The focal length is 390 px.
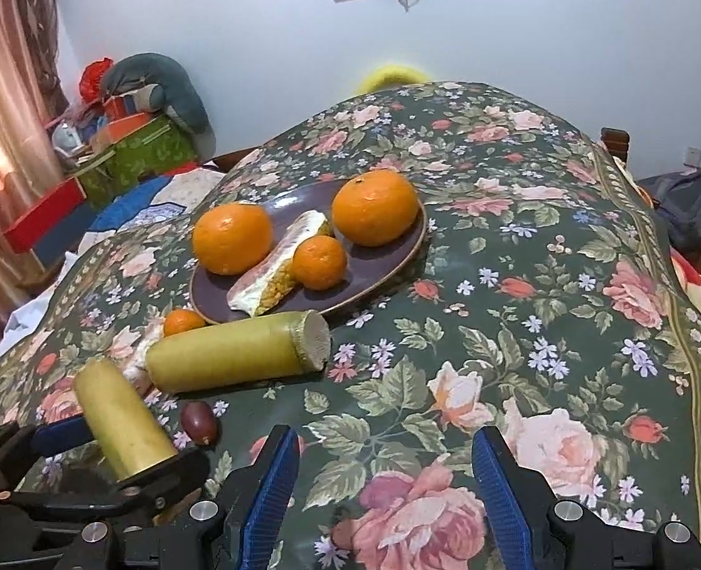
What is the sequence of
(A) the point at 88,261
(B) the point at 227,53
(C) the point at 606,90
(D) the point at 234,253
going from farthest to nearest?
1. (B) the point at 227,53
2. (C) the point at 606,90
3. (A) the point at 88,261
4. (D) the point at 234,253

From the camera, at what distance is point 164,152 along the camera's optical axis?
1.52 metres

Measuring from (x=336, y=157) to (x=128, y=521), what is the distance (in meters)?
0.55

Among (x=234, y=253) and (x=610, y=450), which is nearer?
(x=610, y=450)

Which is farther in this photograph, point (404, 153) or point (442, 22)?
point (442, 22)

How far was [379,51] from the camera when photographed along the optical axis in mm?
1279

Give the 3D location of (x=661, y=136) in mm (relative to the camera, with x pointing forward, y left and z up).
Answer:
(1101, -1201, 660)

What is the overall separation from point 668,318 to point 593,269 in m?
0.07

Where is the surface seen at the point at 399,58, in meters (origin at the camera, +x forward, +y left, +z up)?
(1.280, -0.162, 0.859)

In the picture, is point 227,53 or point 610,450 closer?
point 610,450

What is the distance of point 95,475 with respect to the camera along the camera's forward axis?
0.17m

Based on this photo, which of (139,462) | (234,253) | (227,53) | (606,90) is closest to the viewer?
(139,462)

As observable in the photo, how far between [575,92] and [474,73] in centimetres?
38.4

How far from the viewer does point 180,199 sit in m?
0.99

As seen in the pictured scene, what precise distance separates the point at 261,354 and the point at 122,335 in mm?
166

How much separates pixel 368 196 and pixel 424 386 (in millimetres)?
138

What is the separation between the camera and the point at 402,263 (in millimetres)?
243

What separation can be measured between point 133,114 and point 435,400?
1811 millimetres

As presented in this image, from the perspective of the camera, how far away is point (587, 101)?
3.777ft

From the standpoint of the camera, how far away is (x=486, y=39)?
1.14 m

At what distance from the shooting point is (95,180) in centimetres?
141.3

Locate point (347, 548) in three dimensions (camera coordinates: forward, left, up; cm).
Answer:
(12.9, 0.3, -10.3)

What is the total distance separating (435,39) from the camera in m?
1.20
